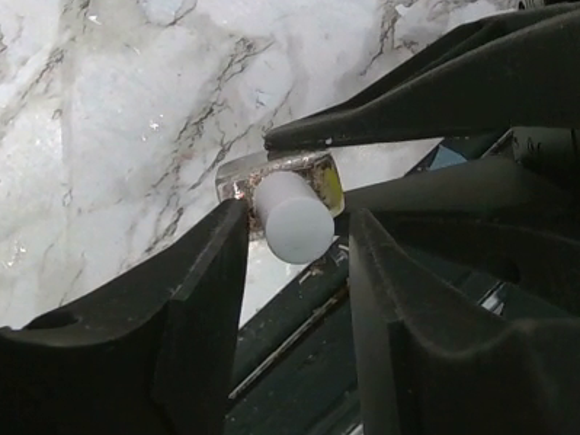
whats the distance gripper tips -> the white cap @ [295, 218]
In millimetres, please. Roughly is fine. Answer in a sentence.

I estimate 25 mm.

